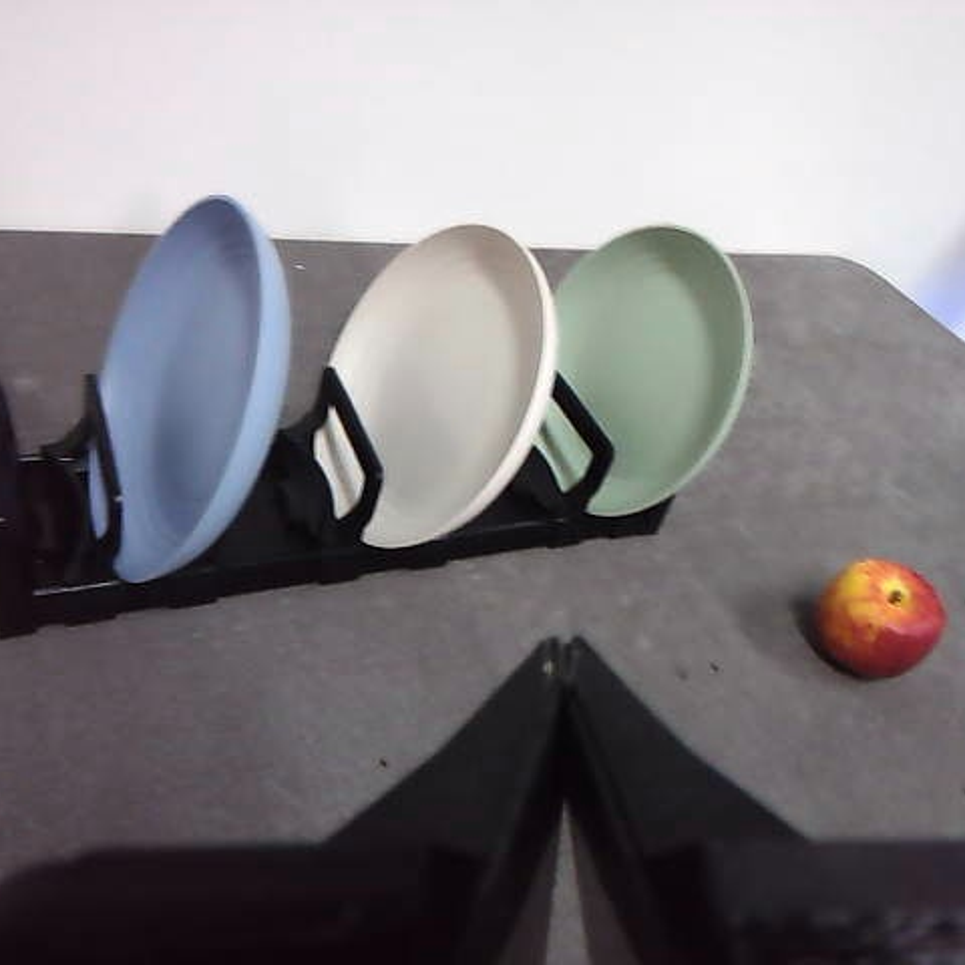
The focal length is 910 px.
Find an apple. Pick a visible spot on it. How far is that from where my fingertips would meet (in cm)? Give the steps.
Where the fingertips would meet: pixel (561, 669), depth: about 13.3 cm
Apple: pixel (879, 614), depth: about 56.2 cm
Ahead = object depth - fingertip depth = 56.2 - 13.3 = 42.9 cm
Right of the fingertips: about 19.5 cm
Down from the fingertips: about 5.3 cm
Distance = sqrt(ahead^2 + right^2 + down^2) = sqrt(42.9^2 + 19.5^2 + 5.3^2) = 47.4 cm
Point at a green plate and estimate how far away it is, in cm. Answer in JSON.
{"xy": [652, 306], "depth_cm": 63.4}
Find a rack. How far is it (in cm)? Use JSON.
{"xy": [286, 541], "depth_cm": 54.0}
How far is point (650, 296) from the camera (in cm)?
63.6
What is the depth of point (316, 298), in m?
0.76
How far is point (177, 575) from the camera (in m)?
0.48
